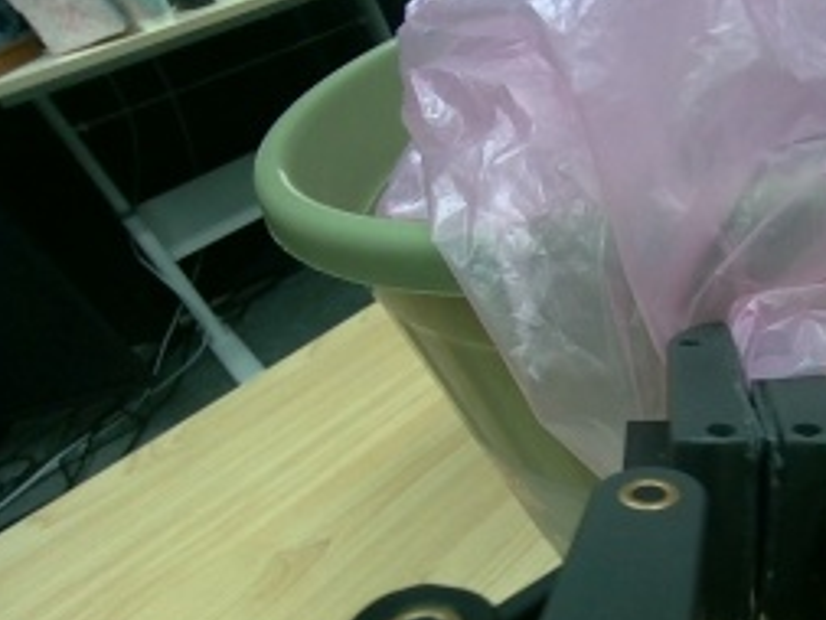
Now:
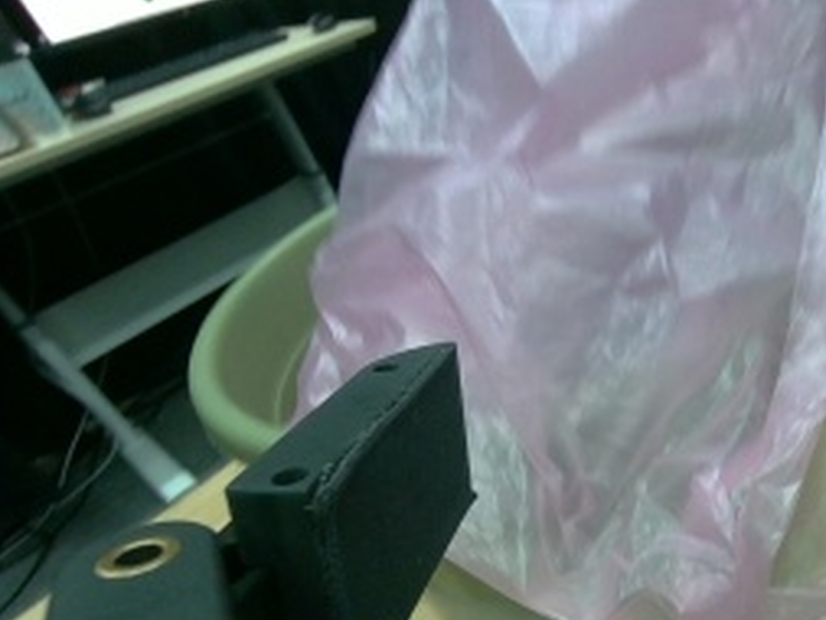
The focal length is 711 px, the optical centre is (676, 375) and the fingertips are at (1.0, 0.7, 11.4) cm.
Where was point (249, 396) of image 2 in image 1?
[334, 195]
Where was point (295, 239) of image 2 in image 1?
[378, 53]
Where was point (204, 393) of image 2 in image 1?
[276, 189]
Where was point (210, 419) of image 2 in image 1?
[283, 218]
